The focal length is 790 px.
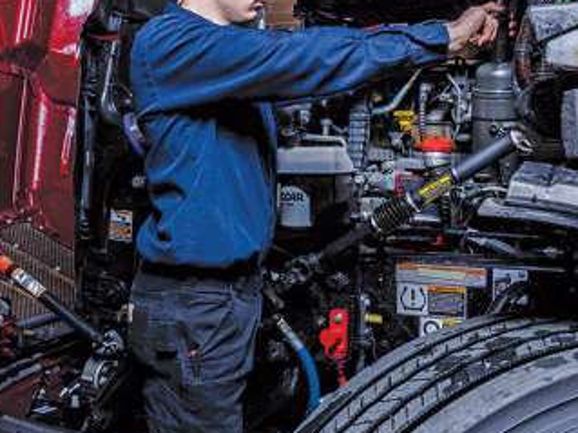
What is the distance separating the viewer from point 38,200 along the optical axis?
3637 millimetres

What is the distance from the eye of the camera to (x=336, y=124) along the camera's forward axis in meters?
2.63

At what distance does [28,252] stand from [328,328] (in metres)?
1.68

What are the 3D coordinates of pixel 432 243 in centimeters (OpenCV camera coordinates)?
(42, 8, 237)

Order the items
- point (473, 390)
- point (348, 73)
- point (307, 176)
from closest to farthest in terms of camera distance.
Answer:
1. point (473, 390)
2. point (348, 73)
3. point (307, 176)

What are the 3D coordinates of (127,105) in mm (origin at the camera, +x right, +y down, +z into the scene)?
(-555, -380, 2681)

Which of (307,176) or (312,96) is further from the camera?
(307,176)

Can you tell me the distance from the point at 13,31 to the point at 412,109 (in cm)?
207

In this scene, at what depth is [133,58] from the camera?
5.88 feet

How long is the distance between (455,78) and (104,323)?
142cm

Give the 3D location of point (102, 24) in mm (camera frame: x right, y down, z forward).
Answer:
(-667, -686, 2773)

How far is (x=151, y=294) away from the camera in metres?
1.86

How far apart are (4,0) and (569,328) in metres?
3.09

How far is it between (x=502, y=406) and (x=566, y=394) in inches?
3.9

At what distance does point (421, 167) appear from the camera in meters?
2.46

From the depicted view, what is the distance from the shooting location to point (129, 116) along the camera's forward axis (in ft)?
8.63

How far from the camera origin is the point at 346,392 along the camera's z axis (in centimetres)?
147

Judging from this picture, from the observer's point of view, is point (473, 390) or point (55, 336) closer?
point (473, 390)

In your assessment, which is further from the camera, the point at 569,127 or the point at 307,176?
the point at 307,176

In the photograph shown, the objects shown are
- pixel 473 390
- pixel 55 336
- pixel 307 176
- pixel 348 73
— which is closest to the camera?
pixel 473 390

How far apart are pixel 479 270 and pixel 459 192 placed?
0.26m

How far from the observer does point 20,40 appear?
363 centimetres

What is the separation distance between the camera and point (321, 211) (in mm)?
2383
